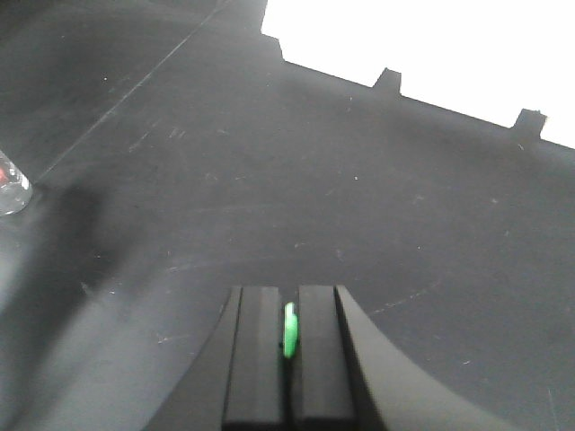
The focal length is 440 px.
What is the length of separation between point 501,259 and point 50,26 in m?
0.689

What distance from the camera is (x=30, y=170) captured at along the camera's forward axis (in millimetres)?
510

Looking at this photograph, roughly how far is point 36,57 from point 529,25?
623mm

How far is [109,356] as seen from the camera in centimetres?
38.2

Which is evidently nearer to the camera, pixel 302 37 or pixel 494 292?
pixel 494 292

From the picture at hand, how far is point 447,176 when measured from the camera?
0.463m

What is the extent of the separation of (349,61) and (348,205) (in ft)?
0.614

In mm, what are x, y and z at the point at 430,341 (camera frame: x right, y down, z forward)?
(118, 116, 370)

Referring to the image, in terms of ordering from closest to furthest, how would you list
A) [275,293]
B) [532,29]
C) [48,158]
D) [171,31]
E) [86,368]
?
[275,293] < [86,368] < [532,29] < [48,158] < [171,31]

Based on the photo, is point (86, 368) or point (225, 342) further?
point (86, 368)

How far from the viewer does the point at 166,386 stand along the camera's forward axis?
36.5cm

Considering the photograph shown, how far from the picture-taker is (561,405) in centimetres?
33.7

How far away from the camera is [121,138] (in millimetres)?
529

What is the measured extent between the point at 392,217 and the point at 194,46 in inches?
14.79

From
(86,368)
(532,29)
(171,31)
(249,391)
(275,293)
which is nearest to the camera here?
(249,391)

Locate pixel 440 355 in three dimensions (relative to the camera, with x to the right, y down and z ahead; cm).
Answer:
(12.4, 12.5, 36.4)

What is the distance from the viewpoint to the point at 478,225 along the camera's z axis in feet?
1.402

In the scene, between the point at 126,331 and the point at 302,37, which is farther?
the point at 302,37

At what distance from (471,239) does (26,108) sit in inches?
21.62

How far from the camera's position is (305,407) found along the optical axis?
77 millimetres

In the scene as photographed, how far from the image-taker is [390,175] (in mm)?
468

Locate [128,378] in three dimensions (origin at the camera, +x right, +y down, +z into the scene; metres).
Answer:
(-0.132, 0.146, 0.371)

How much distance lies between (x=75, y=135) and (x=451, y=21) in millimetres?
449
